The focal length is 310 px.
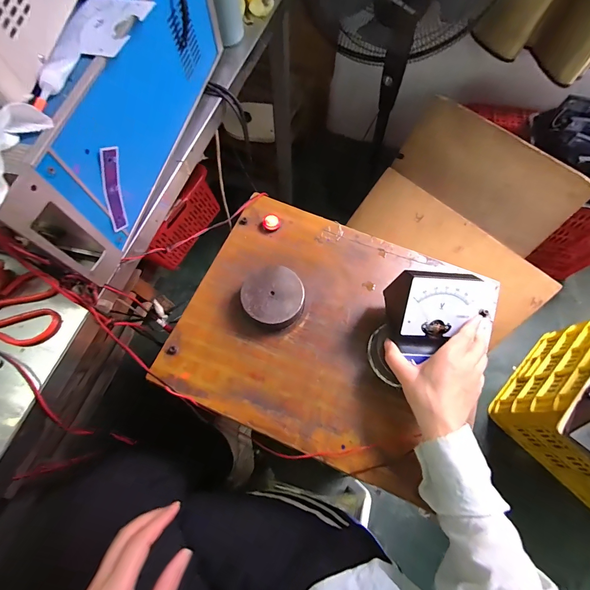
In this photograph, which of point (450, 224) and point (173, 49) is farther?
point (450, 224)

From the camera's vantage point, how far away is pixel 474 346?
38.6cm

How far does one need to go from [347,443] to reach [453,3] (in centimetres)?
91.6

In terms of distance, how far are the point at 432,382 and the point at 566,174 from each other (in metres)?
0.801

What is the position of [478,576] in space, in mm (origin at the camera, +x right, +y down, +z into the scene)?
(169, 260, 290)

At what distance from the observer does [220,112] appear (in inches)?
20.48

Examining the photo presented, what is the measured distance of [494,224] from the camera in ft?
3.068

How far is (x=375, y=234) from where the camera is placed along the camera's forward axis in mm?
1102

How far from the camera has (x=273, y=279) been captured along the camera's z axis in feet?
1.553

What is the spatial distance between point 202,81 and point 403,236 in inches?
30.76

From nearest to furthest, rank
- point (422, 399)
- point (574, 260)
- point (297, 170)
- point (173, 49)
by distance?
point (422, 399) → point (173, 49) → point (574, 260) → point (297, 170)

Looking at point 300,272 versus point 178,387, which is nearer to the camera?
point 178,387

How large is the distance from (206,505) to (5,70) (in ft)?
1.802

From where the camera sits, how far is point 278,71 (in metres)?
0.794

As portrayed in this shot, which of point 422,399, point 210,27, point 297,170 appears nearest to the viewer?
point 422,399

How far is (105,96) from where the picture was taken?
30.7 centimetres

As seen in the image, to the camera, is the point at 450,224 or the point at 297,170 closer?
the point at 450,224

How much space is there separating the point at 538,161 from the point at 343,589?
1.022 metres

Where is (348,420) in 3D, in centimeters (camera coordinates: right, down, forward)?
(7.4, 17.3, 43.2)

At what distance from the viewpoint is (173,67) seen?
0.404 metres

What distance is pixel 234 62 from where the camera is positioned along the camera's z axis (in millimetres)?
561

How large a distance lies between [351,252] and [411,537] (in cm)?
87.2

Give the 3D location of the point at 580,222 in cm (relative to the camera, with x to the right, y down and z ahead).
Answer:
(89.6, -22.6, 98.4)
